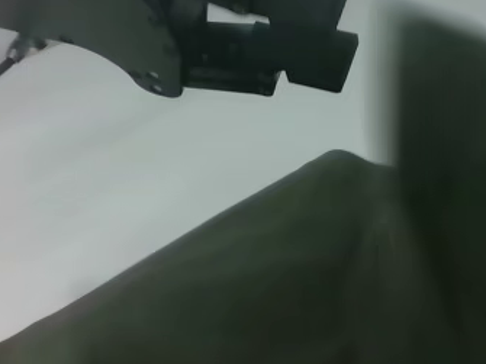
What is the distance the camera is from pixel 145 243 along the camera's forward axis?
1.596ft

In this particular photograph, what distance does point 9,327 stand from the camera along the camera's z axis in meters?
0.452

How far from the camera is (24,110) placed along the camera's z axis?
776 millimetres

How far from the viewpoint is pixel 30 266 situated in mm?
504

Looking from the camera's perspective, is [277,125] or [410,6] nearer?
[277,125]

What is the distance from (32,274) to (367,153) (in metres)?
0.201

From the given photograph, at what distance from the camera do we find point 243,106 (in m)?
0.641

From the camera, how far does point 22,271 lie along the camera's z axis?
0.502 meters

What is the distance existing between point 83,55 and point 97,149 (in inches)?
10.97

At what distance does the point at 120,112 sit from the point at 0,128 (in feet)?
0.362

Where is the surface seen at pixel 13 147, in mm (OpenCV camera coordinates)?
(-177, -27, 696)

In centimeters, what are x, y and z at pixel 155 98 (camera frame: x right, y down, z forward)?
(-7.0, -6.8, 71.6)

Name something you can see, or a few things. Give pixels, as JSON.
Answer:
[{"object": "shirt", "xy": [308, 354]}]

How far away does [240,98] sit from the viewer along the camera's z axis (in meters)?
0.662

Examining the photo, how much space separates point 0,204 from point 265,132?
18.1 centimetres

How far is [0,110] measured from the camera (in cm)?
79.4
